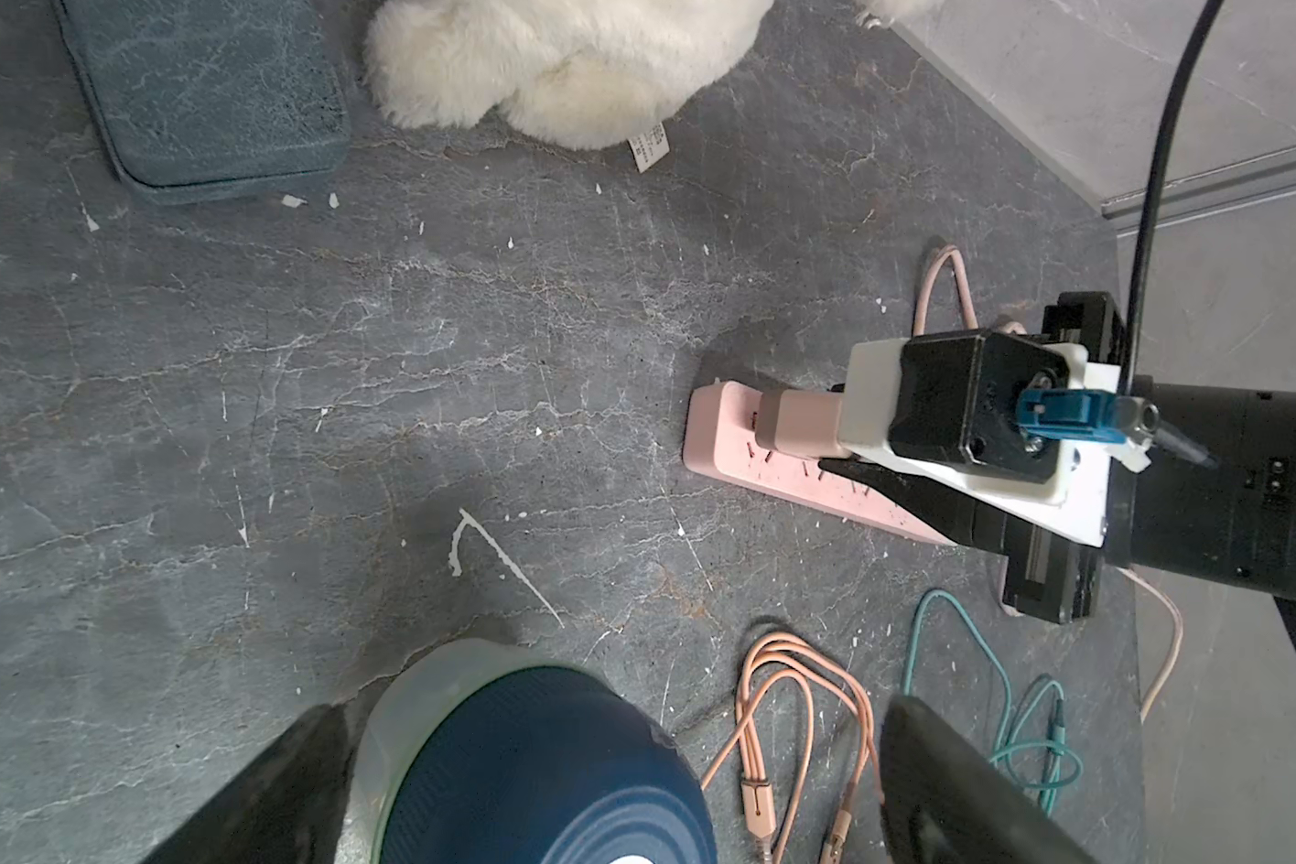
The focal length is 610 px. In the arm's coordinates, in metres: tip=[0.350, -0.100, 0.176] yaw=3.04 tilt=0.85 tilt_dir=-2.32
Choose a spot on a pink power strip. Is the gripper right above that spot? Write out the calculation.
Pink power strip: pixel (722, 451)
Where the gripper would land: (367, 607)
Gap right in the image ≈ 0.153 m
Gap up in the image ≈ 0.059 m
Image right, in the arm's axes = (cos(yaw), sin(yaw)) = (cos(3.04), sin(3.04)) = (-0.995, 0.101)
Image up, in the arm's axes = (-sin(yaw), cos(yaw)) = (-0.101, -0.995)
Move = gap right × image right + gap up × image up = 0.153 × (-0.995, 0.101) + 0.059 × (-0.101, -0.995) = (-0.158, -0.043) m
New position = tip + move = (0.350, -0.100) + (-0.158, -0.043) = (0.192, -0.143) m
Distance to move = √((-0.158)² + (-0.043)²) = 0.164 m
Lined up (within 0.02 m)? 0.164 ≥ 0.02, so no
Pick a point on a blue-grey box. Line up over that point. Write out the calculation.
Blue-grey box: pixel (191, 32)
Where the gripper would land: (367, 607)
Gap right in the image ≈ -0.070 m
Gap up in the image ≈ 0.165 m
Image right, in the arm's axes = (cos(yaw), sin(yaw)) = (cos(3.04), sin(3.04)) = (-0.995, 0.101)
Image up, in the arm's axes = (-sin(yaw), cos(yaw)) = (-0.101, -0.995)
Move = gap right × image right + gap up × image up = -0.070 × (-0.995, 0.101) + 0.165 × (-0.101, -0.995) = (0.053, -0.171) m
New position = tip + move = (0.350, -0.100) + (0.053, -0.171) = (0.403, -0.271) m
Distance to move = √(0.053² + (-0.171)²) = 0.179 m
Lined up already (within 0.02 m)? 0.179 ≥ 0.02, so no
